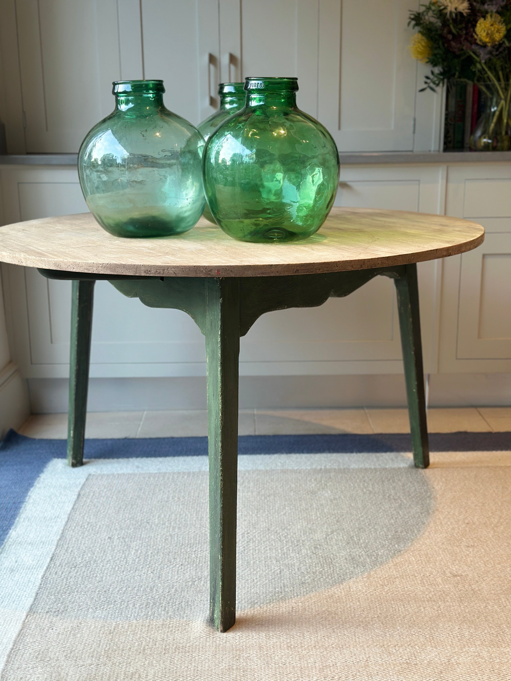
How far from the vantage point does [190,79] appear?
2.24 metres

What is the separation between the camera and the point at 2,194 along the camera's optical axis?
2113 millimetres

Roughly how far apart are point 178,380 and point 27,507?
2.67 feet

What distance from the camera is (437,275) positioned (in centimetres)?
219

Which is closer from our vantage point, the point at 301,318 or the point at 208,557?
the point at 208,557

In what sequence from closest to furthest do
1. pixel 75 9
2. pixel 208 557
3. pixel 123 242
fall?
pixel 123 242
pixel 208 557
pixel 75 9

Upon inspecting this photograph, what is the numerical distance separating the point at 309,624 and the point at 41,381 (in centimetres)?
144

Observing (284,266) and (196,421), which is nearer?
(284,266)

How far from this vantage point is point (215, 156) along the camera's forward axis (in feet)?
3.61

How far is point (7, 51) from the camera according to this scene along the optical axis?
2197 mm

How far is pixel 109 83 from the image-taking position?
2236 mm

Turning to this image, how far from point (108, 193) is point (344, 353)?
127 cm

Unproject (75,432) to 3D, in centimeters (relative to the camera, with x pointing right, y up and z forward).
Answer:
(-50, -26, 185)

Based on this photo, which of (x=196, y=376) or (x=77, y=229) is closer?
(x=77, y=229)

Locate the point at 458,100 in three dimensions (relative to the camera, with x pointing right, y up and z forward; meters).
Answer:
(0.75, 0.88, 2.43)

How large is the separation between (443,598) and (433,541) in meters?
0.21

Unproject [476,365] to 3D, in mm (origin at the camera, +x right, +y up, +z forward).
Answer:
(757, -86, 2264)

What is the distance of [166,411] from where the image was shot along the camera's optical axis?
7.73ft

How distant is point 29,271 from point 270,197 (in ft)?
4.37

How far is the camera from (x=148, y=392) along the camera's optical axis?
7.77ft

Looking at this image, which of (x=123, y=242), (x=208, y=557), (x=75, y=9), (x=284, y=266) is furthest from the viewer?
(x=75, y=9)

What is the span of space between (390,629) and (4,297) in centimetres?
161

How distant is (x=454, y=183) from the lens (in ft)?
6.99
